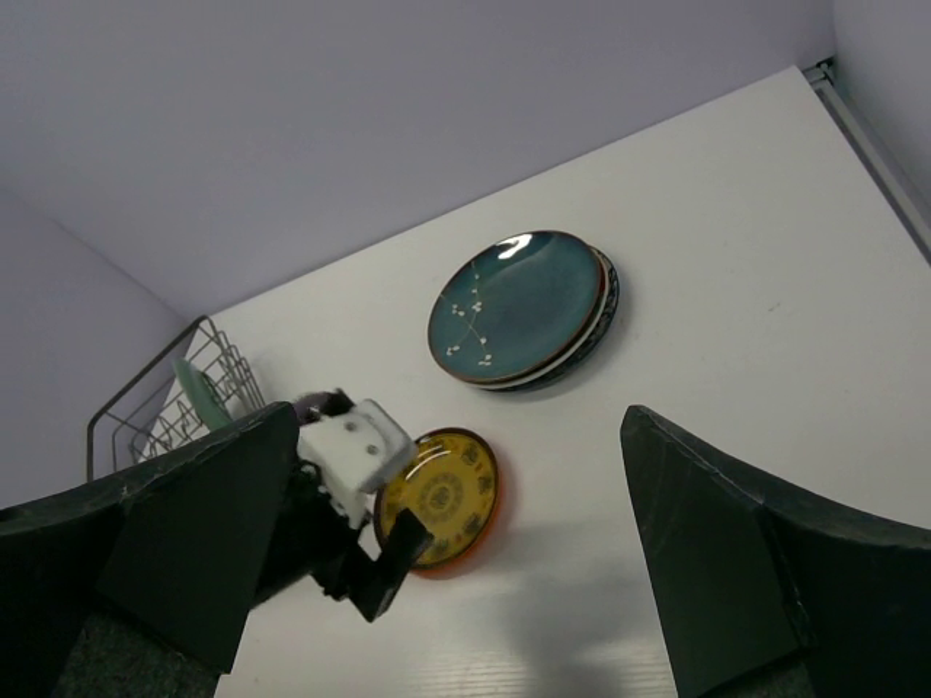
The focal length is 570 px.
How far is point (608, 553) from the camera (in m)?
0.48
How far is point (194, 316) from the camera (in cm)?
117.8
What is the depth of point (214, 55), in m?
0.75
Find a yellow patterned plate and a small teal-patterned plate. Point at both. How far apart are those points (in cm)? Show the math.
Yellow patterned plate: pixel (451, 486), depth ≈ 59.5 cm
Small teal-patterned plate: pixel (518, 304), depth ≈ 67.0 cm
Gap in the image plane ≈ 20.9 cm
Depth gap = 67.0 - 59.5 = 7.5 cm
Straight-line distance = √(gap in the image plane² + depth gap²) = √(20.9² + 7.5²) = 22.2 cm
